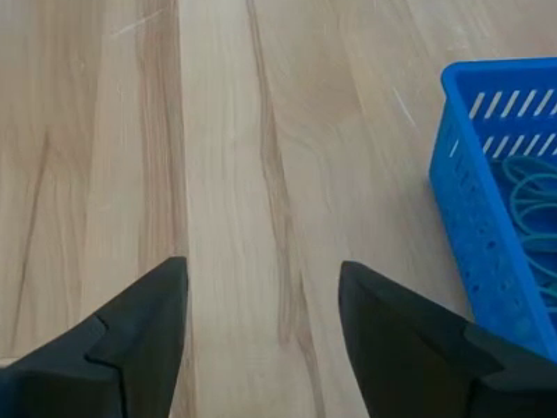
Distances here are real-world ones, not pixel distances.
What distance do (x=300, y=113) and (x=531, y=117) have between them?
102 mm

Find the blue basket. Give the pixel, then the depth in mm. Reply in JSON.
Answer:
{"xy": [481, 245], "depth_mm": 169}

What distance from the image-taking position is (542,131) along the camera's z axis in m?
0.211

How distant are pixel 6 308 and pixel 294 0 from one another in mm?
234

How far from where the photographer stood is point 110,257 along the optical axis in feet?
0.626

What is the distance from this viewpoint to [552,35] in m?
0.277

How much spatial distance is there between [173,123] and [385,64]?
12.2 cm

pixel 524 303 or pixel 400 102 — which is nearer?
pixel 524 303

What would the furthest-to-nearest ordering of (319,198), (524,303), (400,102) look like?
(400,102), (319,198), (524,303)

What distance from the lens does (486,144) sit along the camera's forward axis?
21.2 cm

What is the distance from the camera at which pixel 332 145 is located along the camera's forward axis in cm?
22.8

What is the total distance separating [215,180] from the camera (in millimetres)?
214

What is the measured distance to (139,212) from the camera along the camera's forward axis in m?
0.202

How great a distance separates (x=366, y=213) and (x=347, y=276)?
0.113m

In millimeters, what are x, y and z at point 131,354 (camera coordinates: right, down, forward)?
(-20, 20, 60)

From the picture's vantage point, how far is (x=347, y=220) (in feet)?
0.685

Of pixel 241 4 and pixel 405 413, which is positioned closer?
pixel 405 413

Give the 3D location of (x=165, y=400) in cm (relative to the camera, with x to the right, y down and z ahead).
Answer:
(-2.1, 3.5, 8.2)
